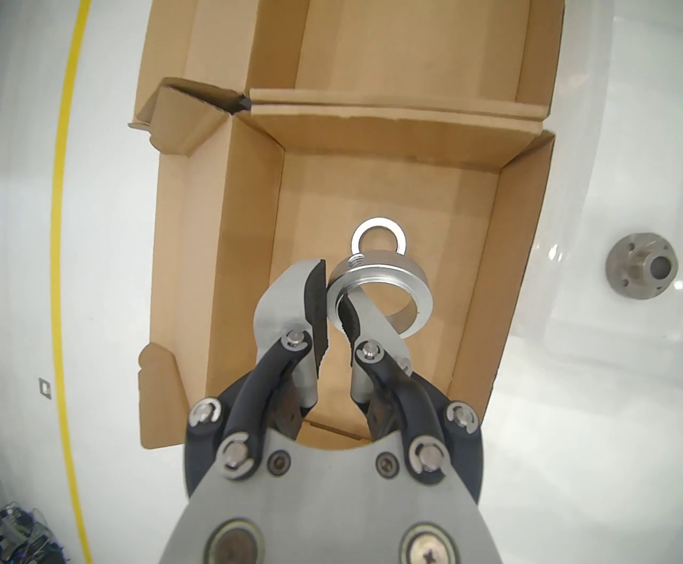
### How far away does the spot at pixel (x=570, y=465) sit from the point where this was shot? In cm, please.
22.9 centimeters

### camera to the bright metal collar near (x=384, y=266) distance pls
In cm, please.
11.8 centimeters

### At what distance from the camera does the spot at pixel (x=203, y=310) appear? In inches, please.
9.4 inches

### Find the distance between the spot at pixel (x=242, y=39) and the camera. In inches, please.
7.7 inches

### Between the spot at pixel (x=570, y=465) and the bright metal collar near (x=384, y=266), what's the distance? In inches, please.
11.9 inches

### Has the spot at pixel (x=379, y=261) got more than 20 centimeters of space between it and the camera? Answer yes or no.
No

